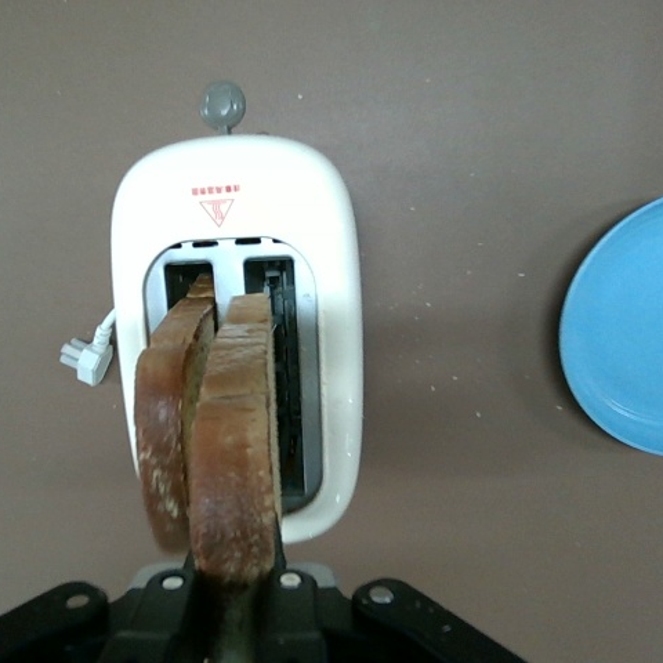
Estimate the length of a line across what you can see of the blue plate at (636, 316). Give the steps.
Real size ~ 17.4 cm
Opposite edges: (635, 213), (635, 446)
Size in pixels = 446 - 213 = 233 px
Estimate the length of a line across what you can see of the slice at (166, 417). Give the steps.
Real size ~ 11.1 cm
Opposite edges: (153, 531), (181, 299)
Size in pixels = sqrt((181 - 153)**2 + (531 - 299)**2) = 234 px
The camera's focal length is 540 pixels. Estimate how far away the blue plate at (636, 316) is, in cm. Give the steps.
Depth = focal length * real size / size in pixels = 540 * 17.4 / 233 = 40.3 cm
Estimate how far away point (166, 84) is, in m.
0.409
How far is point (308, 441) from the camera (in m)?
0.284
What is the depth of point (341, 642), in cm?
10.6
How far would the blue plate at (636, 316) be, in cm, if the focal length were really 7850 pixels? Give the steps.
Depth = focal length * real size / size in pixels = 7850 * 17.4 / 233 = 586.2 cm
